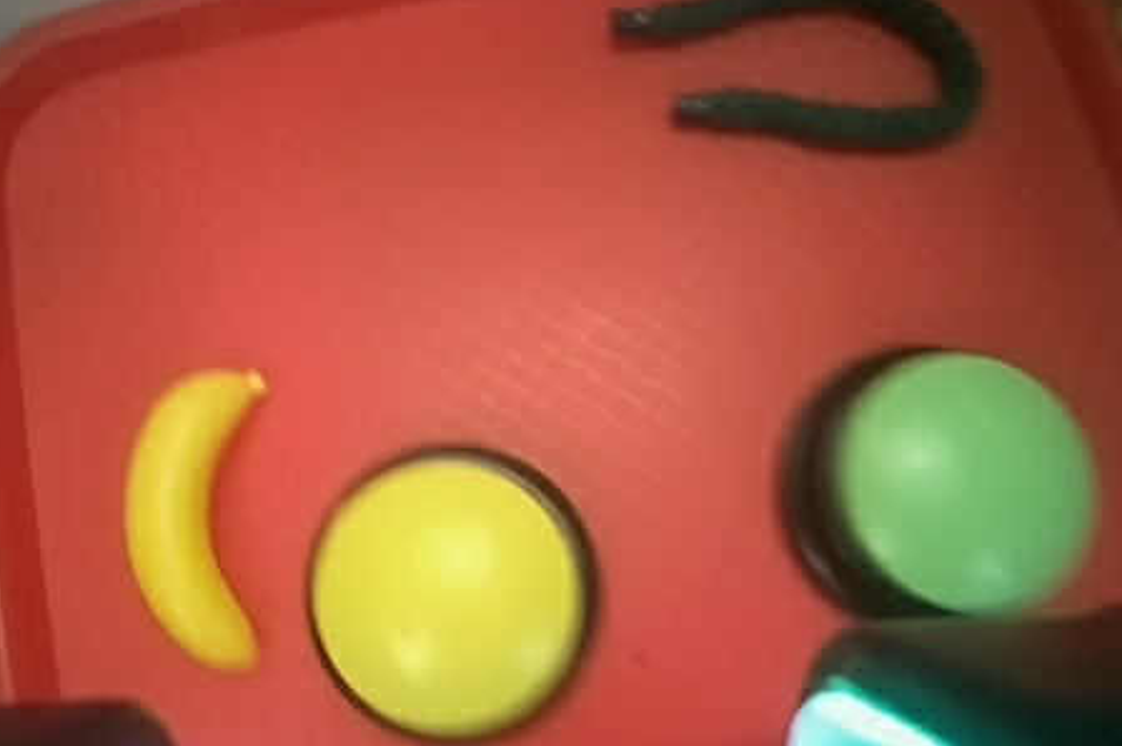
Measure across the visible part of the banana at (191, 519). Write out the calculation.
Real span ≈ 8.1 cm
Edge pixels: (187, 650), (197, 373)
Apparent span = √((197 − 187)² + (650 − 373)²) = 277 px
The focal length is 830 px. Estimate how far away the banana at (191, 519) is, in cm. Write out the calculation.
Depth = focal length × real span / apparent span = 830 × 8.1 / 277 = 24.3 cm
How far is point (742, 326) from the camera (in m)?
0.260
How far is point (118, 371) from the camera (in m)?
0.264
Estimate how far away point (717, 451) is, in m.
0.255
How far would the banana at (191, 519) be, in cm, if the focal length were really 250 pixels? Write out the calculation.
Depth = focal length × real span / apparent span = 250 × 8.1 / 277 = 7.3 cm
